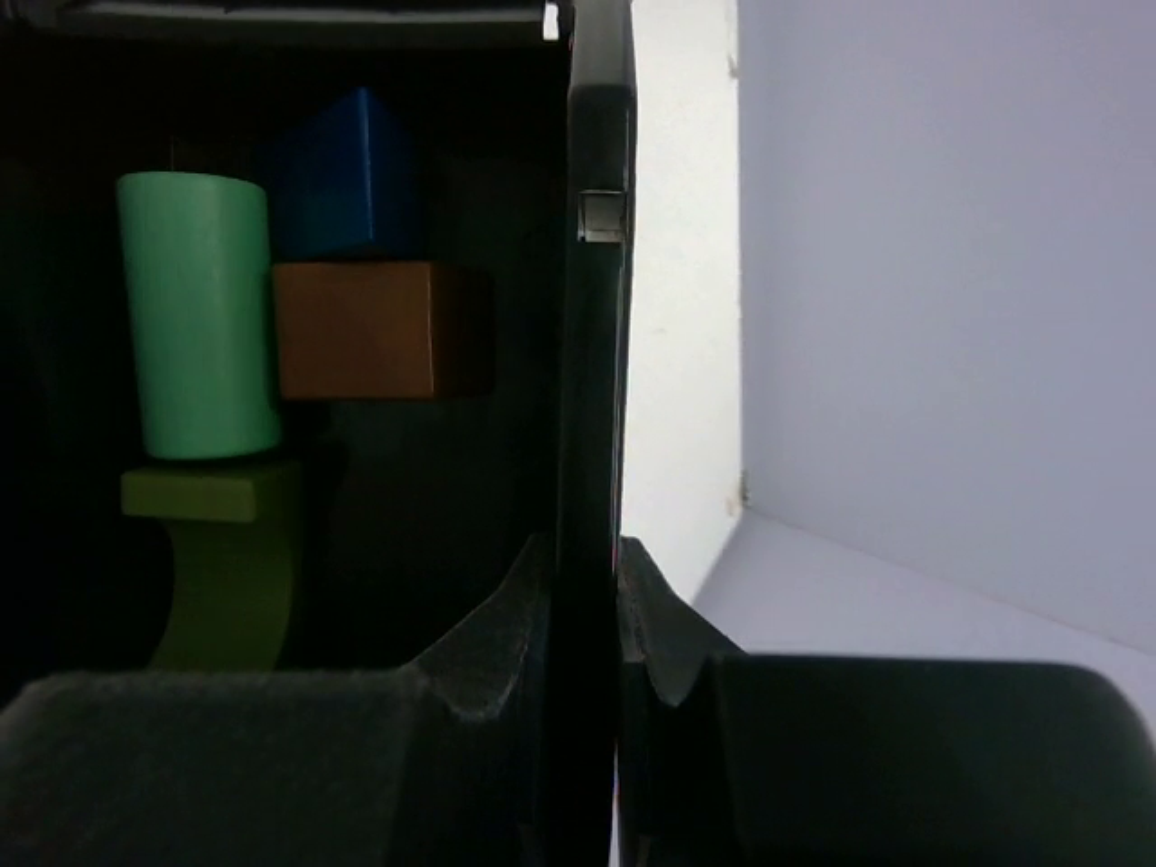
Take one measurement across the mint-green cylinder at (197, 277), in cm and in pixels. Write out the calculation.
Physical size ≈ 6.7 cm
Endpoints: (190, 174), (210, 457)
Size in the image = sqrt((210 - 190)^2 + (457 - 174)^2) = 284 px
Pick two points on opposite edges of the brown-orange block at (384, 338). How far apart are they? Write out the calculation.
Physical size ≈ 3.3 cm
Endpoints: (383, 262), (385, 397)
Size in the image = sqrt((385 - 383)^2 + (397 - 262)^2) = 135 px
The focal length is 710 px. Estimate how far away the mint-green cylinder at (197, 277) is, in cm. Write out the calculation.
Distance from the camera = focal length * physical size / size in the image = 710 * 6.7 / 284 = 16.8 cm
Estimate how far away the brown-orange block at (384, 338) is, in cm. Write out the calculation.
Distance from the camera = focal length * physical size / size in the image = 710 * 3.3 / 135 = 17.4 cm
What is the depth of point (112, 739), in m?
0.032
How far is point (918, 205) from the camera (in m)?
0.489
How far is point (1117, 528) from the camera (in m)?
0.577
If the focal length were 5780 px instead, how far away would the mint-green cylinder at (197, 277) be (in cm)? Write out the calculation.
Distance from the camera = focal length * physical size / size in the image = 5780 * 6.7 / 284 = 136.4 cm
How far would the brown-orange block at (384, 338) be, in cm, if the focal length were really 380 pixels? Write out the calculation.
Distance from the camera = focal length * physical size / size in the image = 380 * 3.3 / 135 = 9.3 cm
